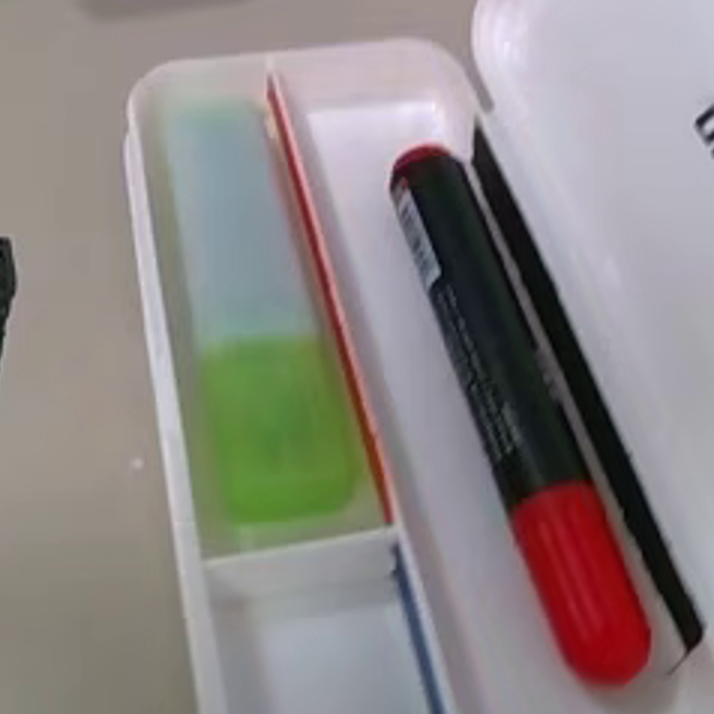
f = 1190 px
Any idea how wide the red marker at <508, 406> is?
1.6 cm
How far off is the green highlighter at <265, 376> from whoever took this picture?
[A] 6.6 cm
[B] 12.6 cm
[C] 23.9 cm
[C]
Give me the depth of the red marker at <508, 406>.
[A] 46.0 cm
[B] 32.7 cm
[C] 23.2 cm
[C]
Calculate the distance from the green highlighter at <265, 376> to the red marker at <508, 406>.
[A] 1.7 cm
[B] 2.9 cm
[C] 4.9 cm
[C]
